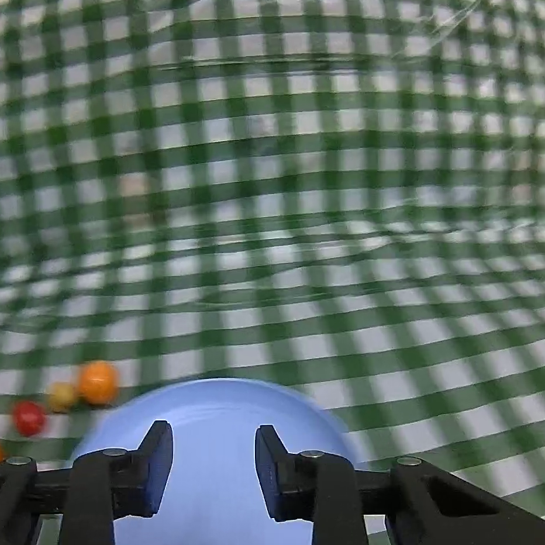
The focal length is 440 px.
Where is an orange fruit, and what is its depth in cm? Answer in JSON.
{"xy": [96, 376], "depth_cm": 37.3}
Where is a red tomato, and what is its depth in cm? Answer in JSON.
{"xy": [28, 413], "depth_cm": 35.2}
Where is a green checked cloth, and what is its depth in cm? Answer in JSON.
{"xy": [365, 183], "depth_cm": 58.2}
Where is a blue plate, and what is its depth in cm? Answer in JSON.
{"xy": [213, 507], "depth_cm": 28.2}
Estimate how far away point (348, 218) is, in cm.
60.2
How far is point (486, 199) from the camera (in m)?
0.57
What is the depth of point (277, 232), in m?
0.59
